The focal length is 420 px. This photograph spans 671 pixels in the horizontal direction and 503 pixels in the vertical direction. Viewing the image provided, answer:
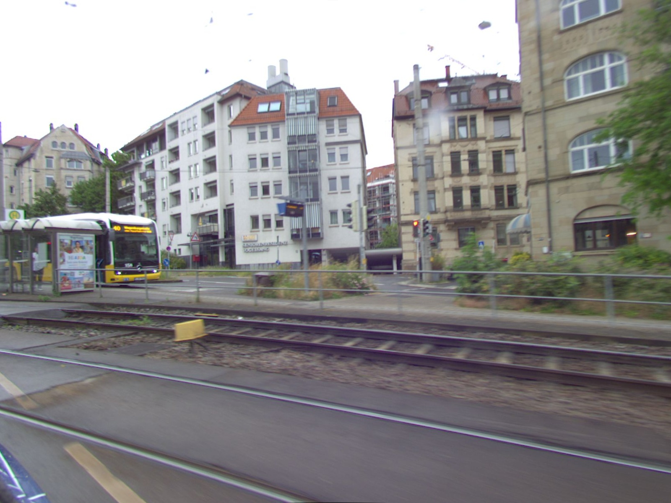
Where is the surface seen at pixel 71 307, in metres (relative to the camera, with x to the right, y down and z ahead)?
(-7.87, 1.61, 12.51)

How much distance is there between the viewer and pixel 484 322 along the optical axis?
845 cm

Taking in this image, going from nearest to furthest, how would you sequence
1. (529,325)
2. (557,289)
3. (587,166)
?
(529,325)
(557,289)
(587,166)

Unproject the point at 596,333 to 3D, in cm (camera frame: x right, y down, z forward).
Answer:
(447, 137, 717)

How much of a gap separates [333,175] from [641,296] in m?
33.4

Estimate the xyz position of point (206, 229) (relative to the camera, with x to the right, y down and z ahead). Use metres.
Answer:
(-14.52, -2.38, 47.05)

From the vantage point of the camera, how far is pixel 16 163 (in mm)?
74335

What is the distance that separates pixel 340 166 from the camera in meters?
40.8

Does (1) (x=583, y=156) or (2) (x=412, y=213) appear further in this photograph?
(2) (x=412, y=213)

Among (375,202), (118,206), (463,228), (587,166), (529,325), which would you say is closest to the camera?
(529,325)

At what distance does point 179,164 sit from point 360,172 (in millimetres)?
24932

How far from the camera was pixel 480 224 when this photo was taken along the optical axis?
38.9 m

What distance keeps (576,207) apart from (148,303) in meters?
18.2

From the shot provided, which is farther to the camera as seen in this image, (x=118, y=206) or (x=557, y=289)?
(x=118, y=206)

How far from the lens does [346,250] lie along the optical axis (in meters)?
42.4

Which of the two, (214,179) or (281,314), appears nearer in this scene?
(281,314)

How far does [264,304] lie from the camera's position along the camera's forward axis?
11760mm

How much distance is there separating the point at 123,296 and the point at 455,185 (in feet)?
102

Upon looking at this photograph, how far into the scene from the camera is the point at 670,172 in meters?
14.2

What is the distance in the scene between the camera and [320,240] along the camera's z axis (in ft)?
134

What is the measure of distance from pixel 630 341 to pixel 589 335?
1.87 feet

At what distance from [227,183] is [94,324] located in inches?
1500

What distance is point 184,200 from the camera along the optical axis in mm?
51211
